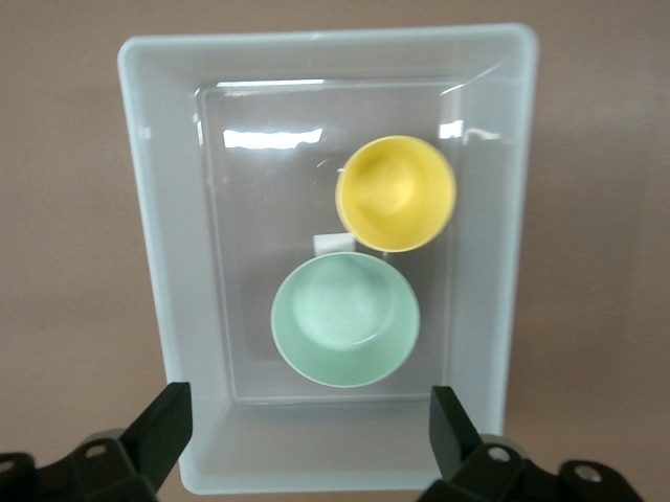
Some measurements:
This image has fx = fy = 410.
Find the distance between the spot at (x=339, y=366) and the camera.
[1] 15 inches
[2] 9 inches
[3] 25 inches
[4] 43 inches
[1] 15 inches
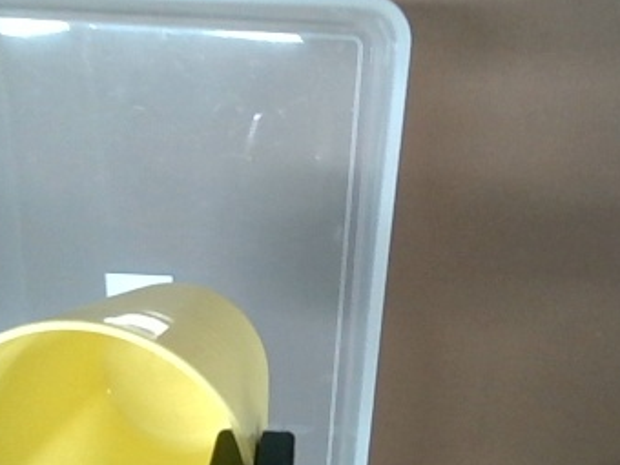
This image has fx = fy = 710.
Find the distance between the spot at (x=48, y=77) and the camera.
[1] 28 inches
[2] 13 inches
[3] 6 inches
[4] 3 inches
[2] 13 inches
